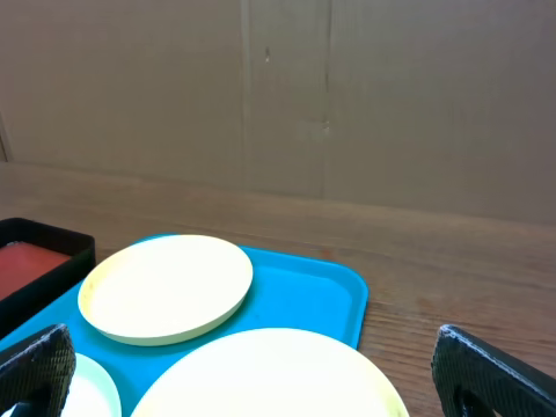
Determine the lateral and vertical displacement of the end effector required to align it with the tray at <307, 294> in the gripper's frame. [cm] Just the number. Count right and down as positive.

5.7, 17.6

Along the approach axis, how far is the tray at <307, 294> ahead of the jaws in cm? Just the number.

25.0

